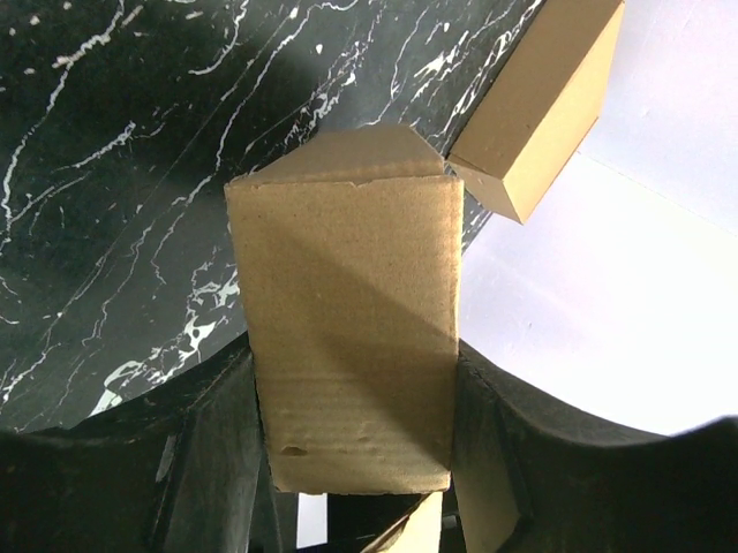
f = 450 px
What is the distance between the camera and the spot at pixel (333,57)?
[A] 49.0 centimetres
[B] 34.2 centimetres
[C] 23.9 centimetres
C
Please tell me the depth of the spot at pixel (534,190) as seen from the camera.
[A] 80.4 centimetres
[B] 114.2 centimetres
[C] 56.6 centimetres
C
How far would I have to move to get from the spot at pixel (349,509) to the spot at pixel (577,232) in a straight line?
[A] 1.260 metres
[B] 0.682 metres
B
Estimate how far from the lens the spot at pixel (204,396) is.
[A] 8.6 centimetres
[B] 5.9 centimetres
A
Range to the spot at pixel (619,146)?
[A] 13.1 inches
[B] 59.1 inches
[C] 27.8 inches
C
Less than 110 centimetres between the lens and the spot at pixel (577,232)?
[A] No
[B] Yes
B
